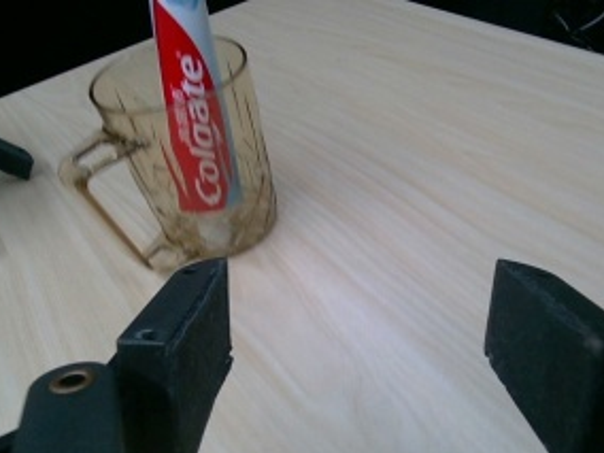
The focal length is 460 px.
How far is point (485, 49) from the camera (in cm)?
40.9
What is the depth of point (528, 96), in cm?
35.2
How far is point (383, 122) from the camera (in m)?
0.352
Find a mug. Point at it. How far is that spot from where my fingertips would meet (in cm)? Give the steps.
Where the fingertips would meet: at (350, 282), depth ≈ 11.2 cm
Mug: at (213, 209), depth ≈ 25.0 cm
Forward = object depth - fingertip depth = 25.0 - 11.2 = 13.8 cm
Right of the fingertips ≈ -6.3 cm
Down from the fingertips ≈ -3.1 cm
Straight-line distance = sqrt(forward^2 + right^2 + down^2) = sqrt(13.8^2 + (-6.3)^2 + (-3.1)^2) = 15.5 cm
